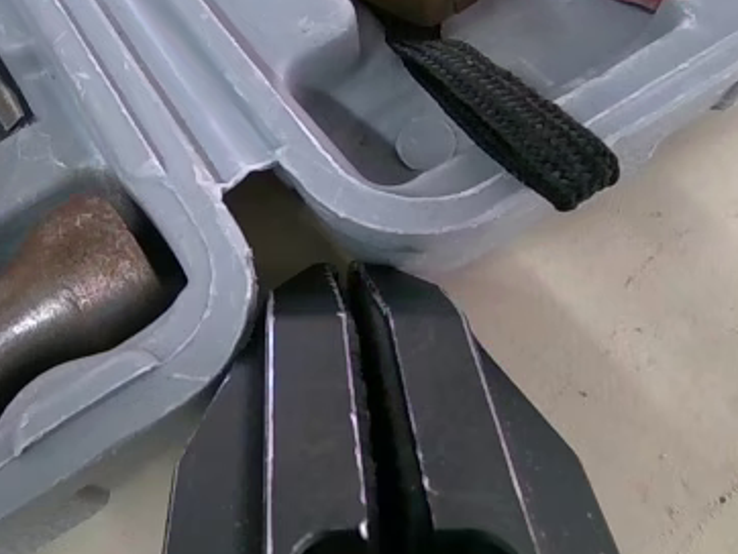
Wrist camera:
- Could you estimate how far the spot at pixel 15,3 is from the camera, in cm?
- 10.7 cm
- Is the spot at pixel 349,442 less than 3.5 cm away from where the picture was taken? Answer yes or no.
- No
- Estimate how far from the lens the spot at pixel 5,184 is. Give it in cm.
- 9.9 cm
